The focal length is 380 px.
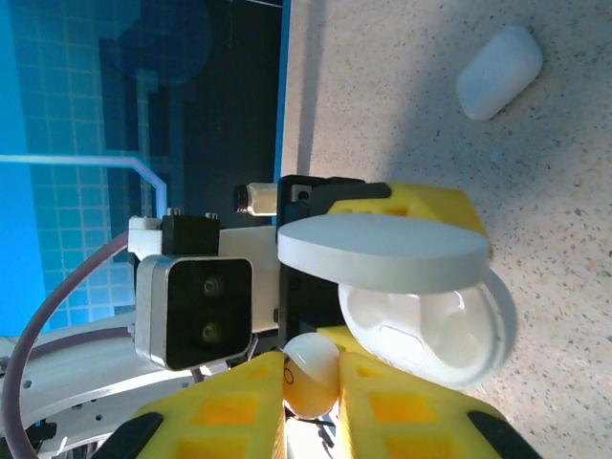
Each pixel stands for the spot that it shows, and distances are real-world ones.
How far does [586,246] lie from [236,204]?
0.447 meters

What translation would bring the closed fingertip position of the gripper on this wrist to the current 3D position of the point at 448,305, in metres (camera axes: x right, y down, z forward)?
(0.037, -0.015, 0.010)

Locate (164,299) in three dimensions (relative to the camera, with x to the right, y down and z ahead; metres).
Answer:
(-0.050, 0.023, 0.131)

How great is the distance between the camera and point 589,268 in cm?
21.8

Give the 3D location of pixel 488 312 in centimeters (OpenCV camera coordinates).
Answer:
(4.6, 2.0, 9.4)

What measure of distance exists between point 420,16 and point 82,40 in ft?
1.713

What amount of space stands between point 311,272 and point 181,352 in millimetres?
73

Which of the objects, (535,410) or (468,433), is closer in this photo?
(468,433)

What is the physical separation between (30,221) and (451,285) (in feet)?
2.380

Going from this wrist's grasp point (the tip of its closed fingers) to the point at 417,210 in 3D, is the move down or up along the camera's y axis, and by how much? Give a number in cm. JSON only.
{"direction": "up", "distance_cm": 4.2}

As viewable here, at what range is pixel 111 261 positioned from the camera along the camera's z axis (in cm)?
68.2

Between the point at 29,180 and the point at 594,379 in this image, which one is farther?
the point at 29,180

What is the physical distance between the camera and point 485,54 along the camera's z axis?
0.836ft

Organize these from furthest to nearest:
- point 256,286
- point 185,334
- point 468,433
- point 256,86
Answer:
point 256,86 → point 256,286 → point 185,334 → point 468,433

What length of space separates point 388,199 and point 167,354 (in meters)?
0.095

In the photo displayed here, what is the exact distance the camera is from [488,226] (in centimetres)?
28.3

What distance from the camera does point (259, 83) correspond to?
0.702 m

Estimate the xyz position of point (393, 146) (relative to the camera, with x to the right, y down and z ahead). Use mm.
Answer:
(89, -89, 385)

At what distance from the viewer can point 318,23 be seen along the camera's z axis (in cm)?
52.9

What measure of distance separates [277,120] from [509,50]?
529 millimetres

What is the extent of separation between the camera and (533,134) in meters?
0.247

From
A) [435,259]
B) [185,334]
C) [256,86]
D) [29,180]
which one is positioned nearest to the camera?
[435,259]

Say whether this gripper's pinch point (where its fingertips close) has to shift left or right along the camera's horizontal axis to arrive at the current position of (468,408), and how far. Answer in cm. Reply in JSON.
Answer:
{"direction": "right", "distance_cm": 2.6}

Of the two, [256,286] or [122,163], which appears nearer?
[256,286]

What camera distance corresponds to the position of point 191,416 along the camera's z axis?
63 millimetres

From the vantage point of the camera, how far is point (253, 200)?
0.559 metres

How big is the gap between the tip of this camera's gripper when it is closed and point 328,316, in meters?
0.080
